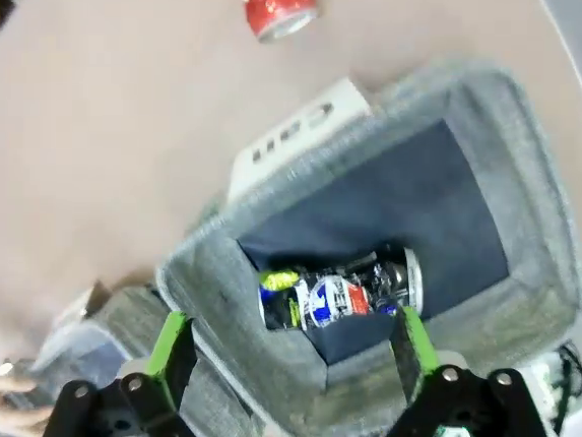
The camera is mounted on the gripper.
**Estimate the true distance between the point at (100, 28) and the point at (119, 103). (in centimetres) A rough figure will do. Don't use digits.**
eight centimetres

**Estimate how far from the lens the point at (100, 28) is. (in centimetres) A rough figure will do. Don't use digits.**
twenty-eight centimetres

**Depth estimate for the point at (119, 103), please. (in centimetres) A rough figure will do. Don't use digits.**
thirty centimetres

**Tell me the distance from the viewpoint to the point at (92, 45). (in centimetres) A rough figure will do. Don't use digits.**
twenty-nine centimetres

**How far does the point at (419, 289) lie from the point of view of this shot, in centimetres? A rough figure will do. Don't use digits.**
twenty-six centimetres

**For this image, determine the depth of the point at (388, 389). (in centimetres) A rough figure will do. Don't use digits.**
thirty centimetres

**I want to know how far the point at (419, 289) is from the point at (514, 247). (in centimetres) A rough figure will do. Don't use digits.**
ten centimetres

